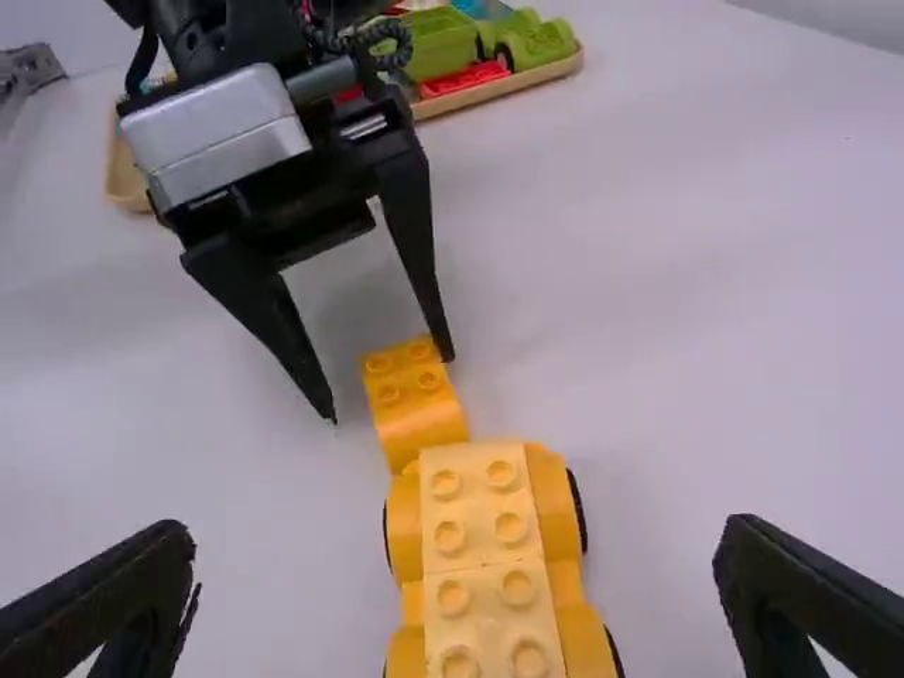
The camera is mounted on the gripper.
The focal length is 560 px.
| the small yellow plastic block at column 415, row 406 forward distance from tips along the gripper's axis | 105 millimeters |
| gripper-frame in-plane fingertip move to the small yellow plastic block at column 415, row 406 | left: 15 millimeters and down: 37 millimeters |
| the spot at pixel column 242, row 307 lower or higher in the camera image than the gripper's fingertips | higher |
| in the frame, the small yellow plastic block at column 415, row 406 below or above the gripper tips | above |
